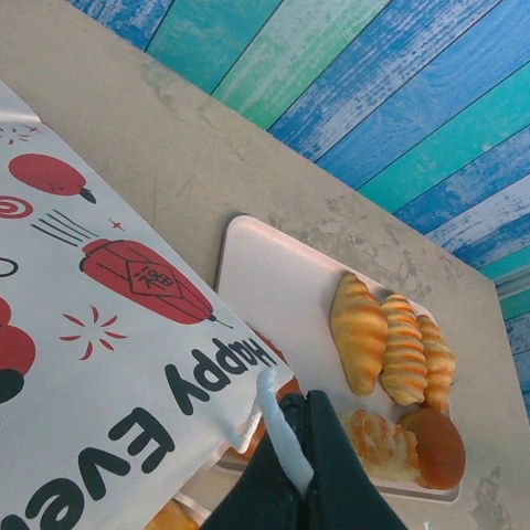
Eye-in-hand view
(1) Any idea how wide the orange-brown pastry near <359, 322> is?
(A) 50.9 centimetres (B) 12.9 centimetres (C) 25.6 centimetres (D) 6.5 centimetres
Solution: D
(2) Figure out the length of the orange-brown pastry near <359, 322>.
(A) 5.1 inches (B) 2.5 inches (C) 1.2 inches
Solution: A
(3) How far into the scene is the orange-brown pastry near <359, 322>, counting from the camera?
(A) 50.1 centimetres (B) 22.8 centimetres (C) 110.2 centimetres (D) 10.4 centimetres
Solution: A
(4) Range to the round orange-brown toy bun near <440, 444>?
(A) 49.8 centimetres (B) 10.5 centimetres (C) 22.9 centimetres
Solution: A
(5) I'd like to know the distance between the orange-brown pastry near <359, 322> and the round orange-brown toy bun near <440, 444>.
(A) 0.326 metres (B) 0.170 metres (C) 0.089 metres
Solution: B
